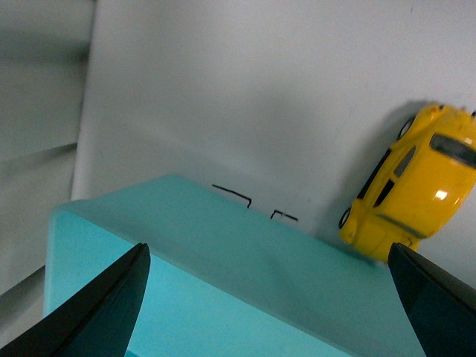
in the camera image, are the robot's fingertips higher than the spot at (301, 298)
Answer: Yes.
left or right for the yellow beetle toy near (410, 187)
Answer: Right.
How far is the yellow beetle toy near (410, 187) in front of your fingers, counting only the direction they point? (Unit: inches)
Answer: The yellow beetle toy near (410, 187): 2.0 in.
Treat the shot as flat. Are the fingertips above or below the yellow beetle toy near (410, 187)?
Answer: In the shot, the fingertips are below the yellow beetle toy near (410, 187).
